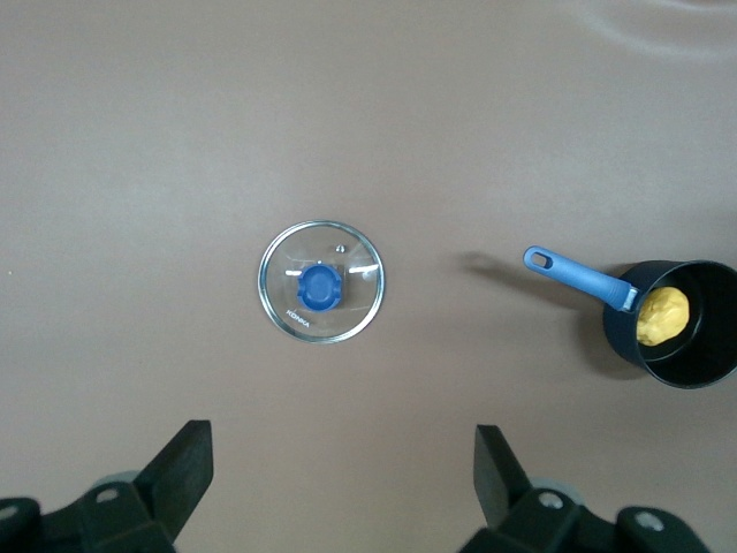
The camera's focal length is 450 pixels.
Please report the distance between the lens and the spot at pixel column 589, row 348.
About 65.8 centimeters.

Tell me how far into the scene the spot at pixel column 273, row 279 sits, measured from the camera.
It's 61.8 centimeters away.

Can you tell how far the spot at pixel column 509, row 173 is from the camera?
It's roughly 62.1 centimeters from the lens.

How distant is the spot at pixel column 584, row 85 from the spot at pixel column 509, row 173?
My estimate is 15.8 centimeters.

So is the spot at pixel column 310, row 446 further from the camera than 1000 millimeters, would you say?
no

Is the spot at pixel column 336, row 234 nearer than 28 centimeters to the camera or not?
no

